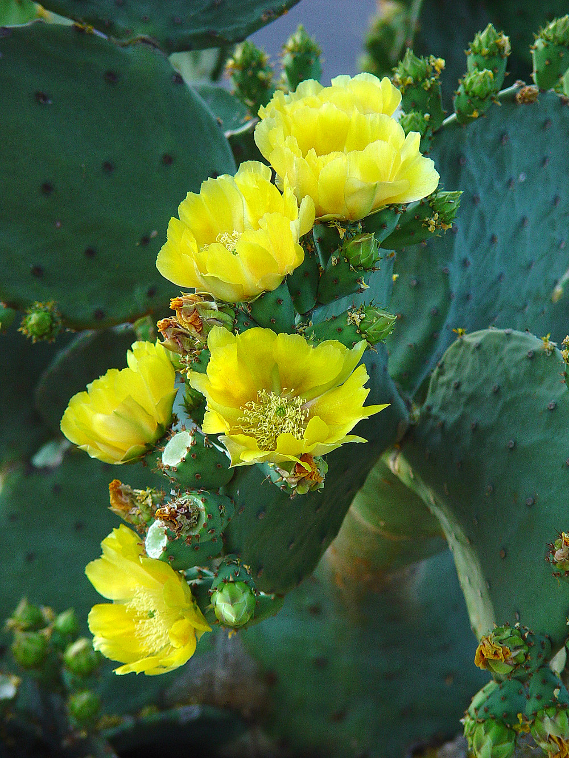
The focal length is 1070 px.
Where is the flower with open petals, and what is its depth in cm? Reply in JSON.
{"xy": [281, 395], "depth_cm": 46.1}
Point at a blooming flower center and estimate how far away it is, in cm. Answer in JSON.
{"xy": [151, 618], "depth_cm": 49.1}
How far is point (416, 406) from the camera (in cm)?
68.6
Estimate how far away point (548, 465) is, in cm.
56.2
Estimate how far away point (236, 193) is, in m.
0.479
